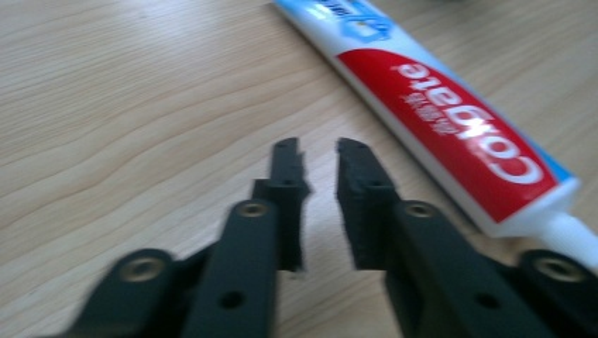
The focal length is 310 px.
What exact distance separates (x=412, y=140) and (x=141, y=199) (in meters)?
0.12

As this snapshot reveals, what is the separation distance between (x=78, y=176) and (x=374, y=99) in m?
0.14

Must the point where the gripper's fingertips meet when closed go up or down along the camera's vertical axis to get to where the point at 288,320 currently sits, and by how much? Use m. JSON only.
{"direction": "down", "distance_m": 0.056}

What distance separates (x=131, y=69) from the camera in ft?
0.54

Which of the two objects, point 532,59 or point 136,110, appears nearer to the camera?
point 136,110

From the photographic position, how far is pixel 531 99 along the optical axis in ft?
0.60

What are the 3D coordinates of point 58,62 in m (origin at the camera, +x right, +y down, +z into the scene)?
(-0.130, -0.058, 0.164)

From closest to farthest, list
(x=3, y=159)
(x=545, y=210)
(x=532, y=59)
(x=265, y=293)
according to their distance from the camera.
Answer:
(x=265, y=293), (x=545, y=210), (x=3, y=159), (x=532, y=59)

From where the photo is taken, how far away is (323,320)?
4.67 inches

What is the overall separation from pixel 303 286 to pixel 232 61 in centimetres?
12.8

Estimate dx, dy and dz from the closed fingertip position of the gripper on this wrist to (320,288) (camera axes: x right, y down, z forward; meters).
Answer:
(-0.001, 0.046, 0.012)

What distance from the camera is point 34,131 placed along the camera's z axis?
0.14m

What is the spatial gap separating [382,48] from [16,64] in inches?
7.50

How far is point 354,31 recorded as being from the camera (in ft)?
0.52

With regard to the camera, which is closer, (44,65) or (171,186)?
(171,186)

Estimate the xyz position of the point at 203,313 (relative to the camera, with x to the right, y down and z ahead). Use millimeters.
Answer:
(-15, 23, 49)

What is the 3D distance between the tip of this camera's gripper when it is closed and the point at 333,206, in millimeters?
33

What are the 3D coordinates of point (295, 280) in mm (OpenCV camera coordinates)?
(-1, 45, 124)

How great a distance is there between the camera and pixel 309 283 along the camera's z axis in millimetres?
124

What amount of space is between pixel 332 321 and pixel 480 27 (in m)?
0.22

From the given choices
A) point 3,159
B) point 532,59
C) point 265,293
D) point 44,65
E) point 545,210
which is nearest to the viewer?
point 265,293

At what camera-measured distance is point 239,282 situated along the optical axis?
0.06m

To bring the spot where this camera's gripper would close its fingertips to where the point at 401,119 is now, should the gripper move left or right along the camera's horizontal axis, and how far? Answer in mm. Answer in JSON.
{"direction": "right", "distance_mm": 38}

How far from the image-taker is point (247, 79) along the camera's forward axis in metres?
0.17

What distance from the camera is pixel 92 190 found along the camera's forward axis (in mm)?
133
